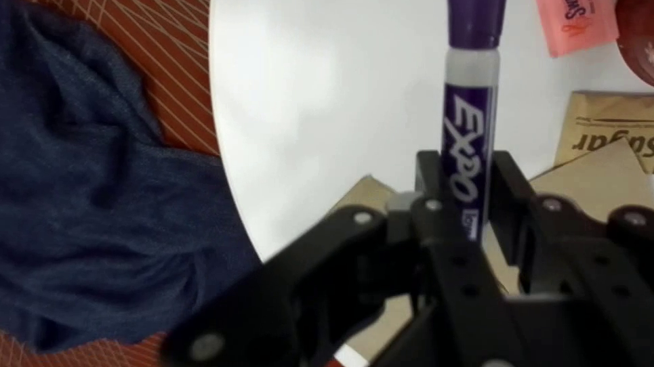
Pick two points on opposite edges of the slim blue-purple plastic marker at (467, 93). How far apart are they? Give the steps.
True size: about 1.5 cm
Opposite edges: (444, 91), (496, 96)
Size in the image = sqrt((496 - 444)^2 + (96 - 91)^2) = 52 px
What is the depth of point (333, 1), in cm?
24.9
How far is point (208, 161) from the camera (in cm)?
56.7
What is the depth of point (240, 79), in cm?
26.4
